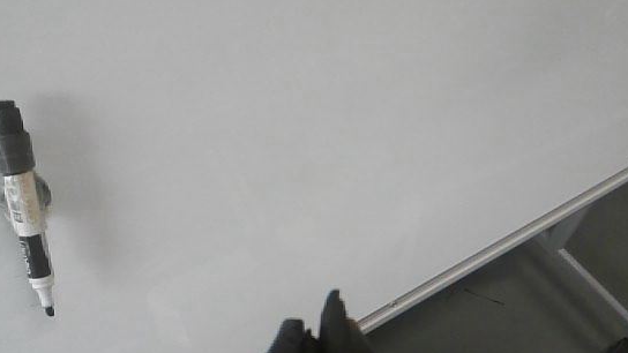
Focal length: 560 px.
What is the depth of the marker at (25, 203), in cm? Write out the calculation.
Actual size ≈ 13.6 cm
Endpoints: (1, 101), (52, 315)
Size in the image = √((52 - 1)² + (315 - 101)²) = 220 px
Depth = focal length · actual size / size in the image = 560 · 13.6 / 220 = 34.6 cm
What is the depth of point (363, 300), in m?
0.524
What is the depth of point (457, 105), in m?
0.495
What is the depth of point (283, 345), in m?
0.112
